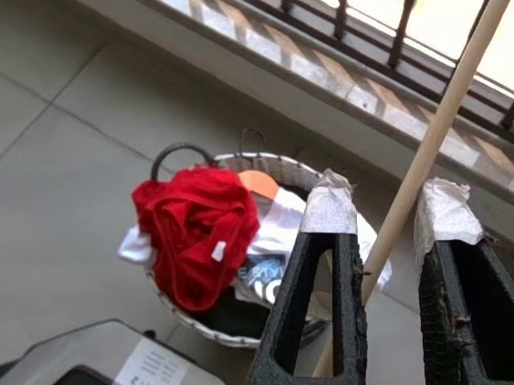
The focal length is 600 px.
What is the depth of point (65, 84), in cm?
149.2
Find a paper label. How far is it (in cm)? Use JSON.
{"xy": [148, 378], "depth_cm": 101.9}
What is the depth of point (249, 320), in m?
1.006
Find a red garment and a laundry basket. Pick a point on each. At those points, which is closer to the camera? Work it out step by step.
Red garment: at (197, 209), depth ≈ 97.3 cm
Laundry basket: at (290, 172), depth ≈ 110.3 cm
Compare the depths: 97.3 < 110.3
Answer: red garment
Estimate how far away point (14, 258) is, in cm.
134.0
